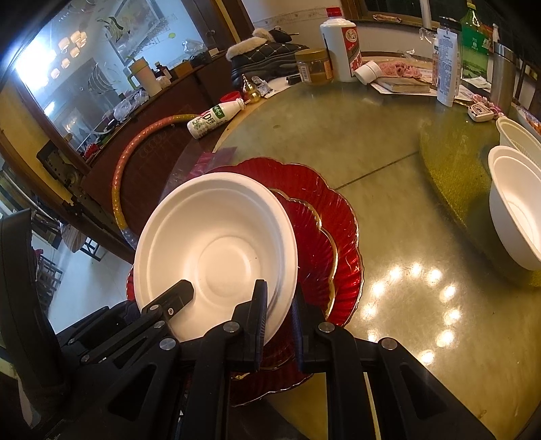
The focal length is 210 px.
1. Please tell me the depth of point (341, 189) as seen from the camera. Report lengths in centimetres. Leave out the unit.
24.5
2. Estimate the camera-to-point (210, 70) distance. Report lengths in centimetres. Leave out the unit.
98.7
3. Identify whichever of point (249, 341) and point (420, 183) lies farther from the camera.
point (420, 183)
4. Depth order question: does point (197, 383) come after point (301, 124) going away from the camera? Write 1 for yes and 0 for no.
0
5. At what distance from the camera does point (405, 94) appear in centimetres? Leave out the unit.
29.3
